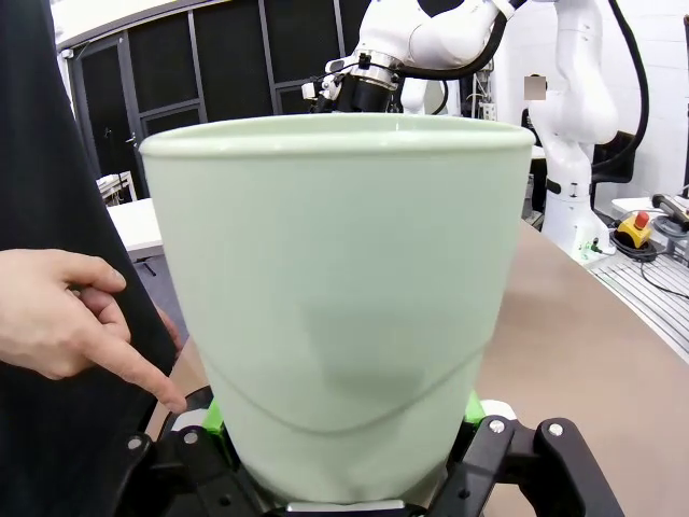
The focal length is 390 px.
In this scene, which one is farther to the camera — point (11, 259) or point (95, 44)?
point (95, 44)

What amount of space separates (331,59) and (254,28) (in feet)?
3.258

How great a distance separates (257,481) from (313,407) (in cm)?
4.7

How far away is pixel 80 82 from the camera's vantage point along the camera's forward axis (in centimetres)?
358.2

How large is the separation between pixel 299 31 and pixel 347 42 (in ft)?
1.919

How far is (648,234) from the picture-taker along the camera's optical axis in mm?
837

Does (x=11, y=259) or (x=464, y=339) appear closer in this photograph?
(x=464, y=339)

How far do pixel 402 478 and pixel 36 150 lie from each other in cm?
39.8

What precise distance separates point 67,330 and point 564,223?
913 mm

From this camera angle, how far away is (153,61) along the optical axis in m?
3.819

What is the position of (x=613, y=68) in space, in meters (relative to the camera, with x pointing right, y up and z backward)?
(2.235, 1.631, -2.386)

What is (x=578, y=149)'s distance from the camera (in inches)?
29.62

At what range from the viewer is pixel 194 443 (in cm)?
9.1

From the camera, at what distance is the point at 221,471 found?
0.082 m

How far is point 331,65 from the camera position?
624 mm

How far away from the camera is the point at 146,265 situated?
9.980 feet

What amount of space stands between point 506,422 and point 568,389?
0.293m

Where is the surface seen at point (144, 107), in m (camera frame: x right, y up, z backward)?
(-2.420, 1.913, -4.042)

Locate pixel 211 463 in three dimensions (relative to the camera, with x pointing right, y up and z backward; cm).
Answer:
(-3.3, -4.9, -8.4)

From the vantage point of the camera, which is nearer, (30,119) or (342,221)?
(342,221)

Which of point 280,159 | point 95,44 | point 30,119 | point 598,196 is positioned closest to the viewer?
point 280,159

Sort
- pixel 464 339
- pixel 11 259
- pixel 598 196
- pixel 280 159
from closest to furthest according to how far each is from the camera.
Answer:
pixel 280 159 → pixel 464 339 → pixel 11 259 → pixel 598 196

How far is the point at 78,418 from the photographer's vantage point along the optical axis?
29.6cm
